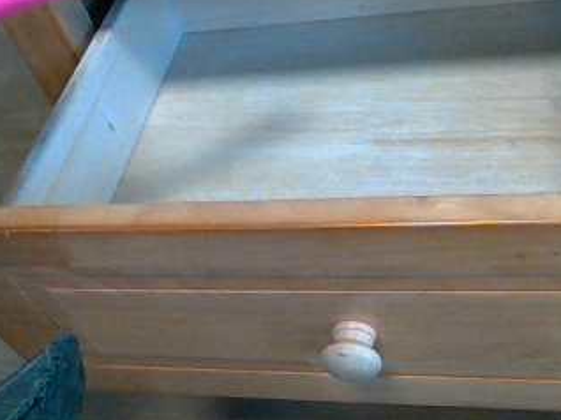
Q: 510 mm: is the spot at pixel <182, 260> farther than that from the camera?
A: nope
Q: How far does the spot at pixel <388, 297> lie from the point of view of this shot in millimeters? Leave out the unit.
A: 275
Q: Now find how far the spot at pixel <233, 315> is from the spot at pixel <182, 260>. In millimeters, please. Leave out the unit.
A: 40
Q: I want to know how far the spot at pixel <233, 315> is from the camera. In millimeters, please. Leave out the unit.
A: 304
